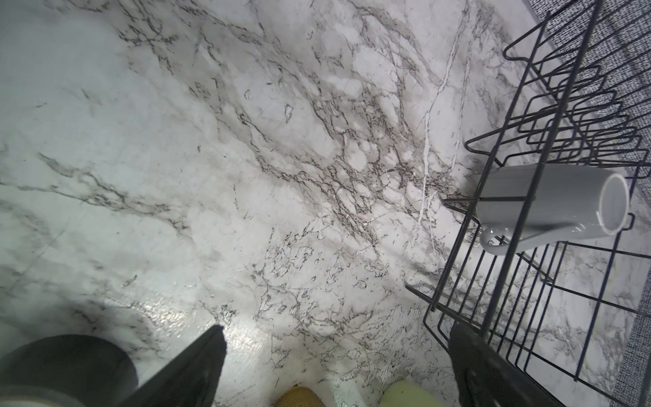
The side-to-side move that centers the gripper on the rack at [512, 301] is 28.2cm right.
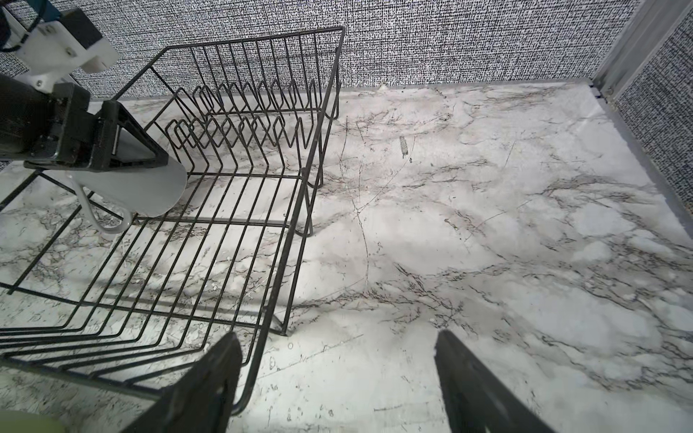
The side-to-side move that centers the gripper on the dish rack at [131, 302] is 26.5cm left.
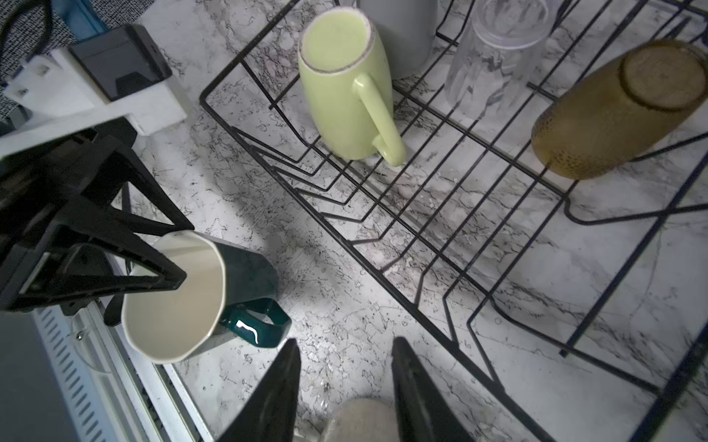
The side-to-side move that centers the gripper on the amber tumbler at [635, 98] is 18.7cm right.
